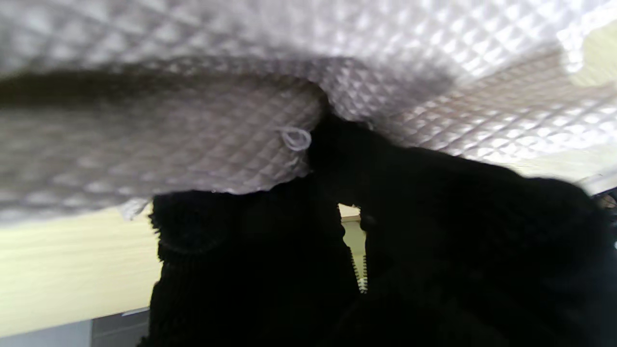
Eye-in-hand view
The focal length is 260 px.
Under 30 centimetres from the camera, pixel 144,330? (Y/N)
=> N
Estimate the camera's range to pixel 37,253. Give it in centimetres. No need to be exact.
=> Roughly 14 centimetres.
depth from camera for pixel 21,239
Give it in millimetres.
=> The depth is 123 millimetres.
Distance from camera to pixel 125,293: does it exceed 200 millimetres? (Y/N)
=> Y
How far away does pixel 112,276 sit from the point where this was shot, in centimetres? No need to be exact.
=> It's about 22 centimetres away.
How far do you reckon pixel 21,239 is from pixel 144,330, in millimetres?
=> Just about 451 millimetres.
